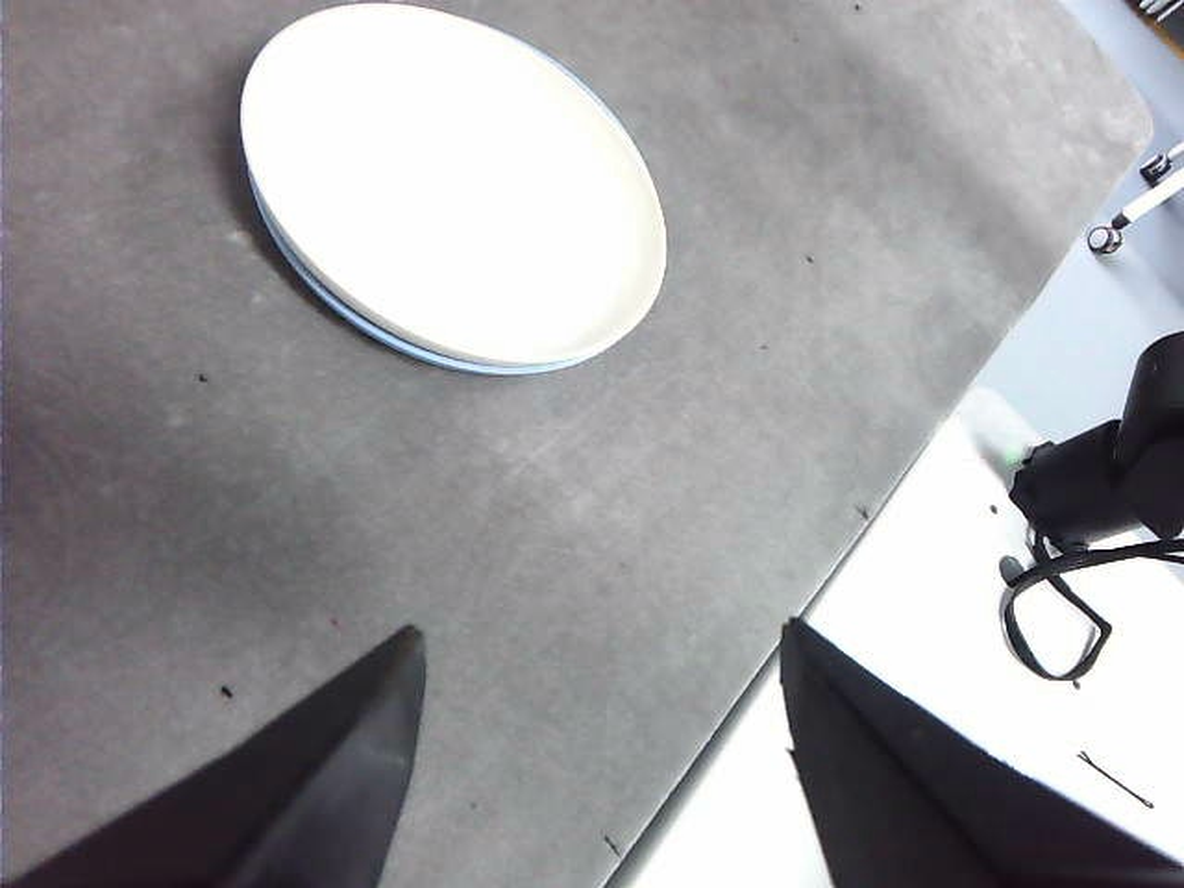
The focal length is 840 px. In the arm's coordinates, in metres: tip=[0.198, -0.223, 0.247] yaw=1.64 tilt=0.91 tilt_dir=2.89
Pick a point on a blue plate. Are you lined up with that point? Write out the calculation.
Blue plate: pixel (306, 276)
Where the gripper would land if it went straight down: (383, 795)
Offset right in the picture ≈ -0.059 m
Offset up in the picture ≈ 0.200 m
Picture right, in the arm's axes = (cos(yaw), sin(yaw)) = (cos(1.64), sin(1.64)) = (-0.069, 0.998)
Picture up, in the arm's axes = (-sin(yaw), cos(yaw)) = (-0.998, -0.069)
Move = offset right · picture right + offset up · picture up = -0.059 · (-0.069, 0.998) + 0.200 · (-0.998, -0.069) = (-0.196, -0.073) m
Target = tip + move = (0.198, -0.223) + (-0.196, -0.073) = (0.002, -0.296) m
Length of the move = √((-0.196)² + (-0.073)²) = 0.209 m
Lined up (within 0.02 m)? 0.209 ≥ 0.02, so no
